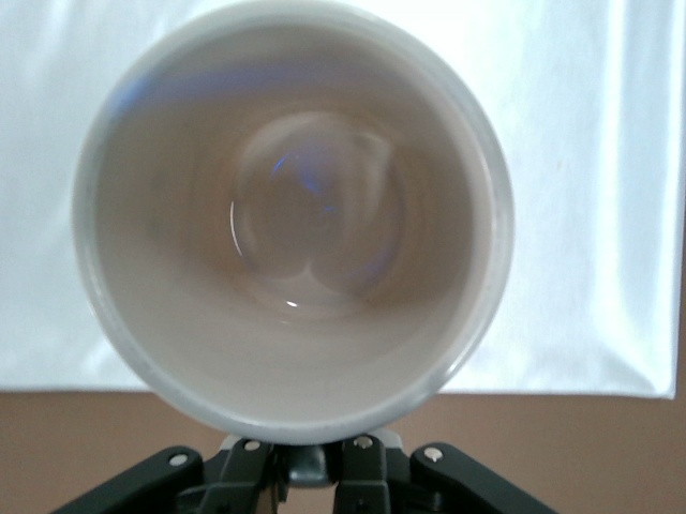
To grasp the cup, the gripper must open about 0.104m.
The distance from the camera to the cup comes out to 0.174m.
